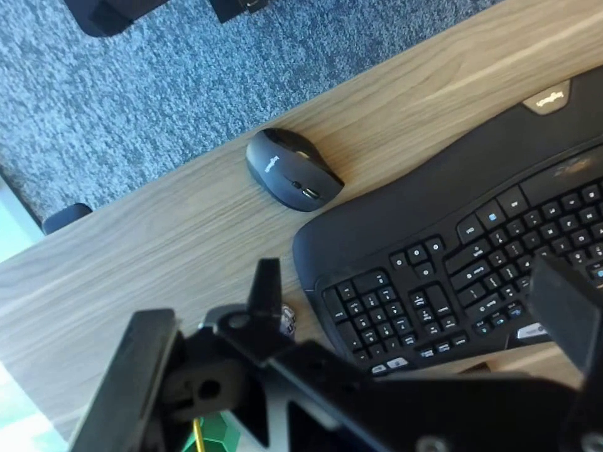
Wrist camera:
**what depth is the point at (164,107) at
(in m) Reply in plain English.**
The distance between the lens and the point at (164,107) is 1.25 meters.

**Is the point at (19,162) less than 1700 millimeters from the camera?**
yes

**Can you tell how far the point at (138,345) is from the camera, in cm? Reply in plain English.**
The point at (138,345) sits 10 centimeters from the camera.

